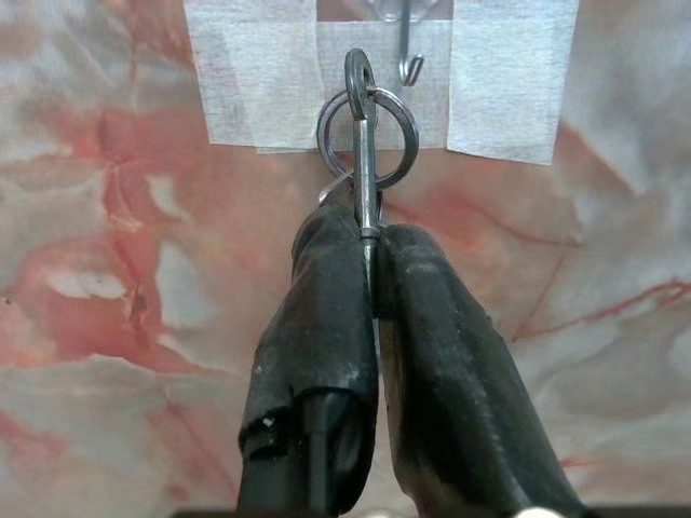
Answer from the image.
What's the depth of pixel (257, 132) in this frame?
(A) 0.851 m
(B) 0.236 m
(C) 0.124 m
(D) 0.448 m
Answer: C
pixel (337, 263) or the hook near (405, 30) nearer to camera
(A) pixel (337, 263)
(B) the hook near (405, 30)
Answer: A
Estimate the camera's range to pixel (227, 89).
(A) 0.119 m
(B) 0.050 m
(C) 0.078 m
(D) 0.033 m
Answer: A
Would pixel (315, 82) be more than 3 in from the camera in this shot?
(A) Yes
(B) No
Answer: A
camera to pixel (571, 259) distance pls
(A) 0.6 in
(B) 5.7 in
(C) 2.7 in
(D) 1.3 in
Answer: B
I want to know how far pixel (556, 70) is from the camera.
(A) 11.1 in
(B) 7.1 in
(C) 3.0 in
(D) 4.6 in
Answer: D
